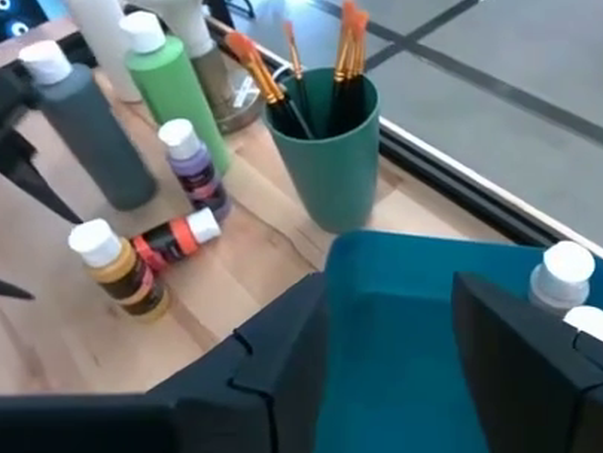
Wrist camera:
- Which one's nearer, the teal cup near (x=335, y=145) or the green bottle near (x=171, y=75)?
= teal cup
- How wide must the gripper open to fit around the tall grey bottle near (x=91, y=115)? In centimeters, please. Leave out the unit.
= 4.6
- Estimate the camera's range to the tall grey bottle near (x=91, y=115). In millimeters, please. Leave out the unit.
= 393
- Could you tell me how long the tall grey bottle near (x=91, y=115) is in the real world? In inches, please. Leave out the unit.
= 6.4
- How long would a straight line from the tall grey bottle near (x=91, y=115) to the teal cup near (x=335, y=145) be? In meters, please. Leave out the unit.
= 0.215
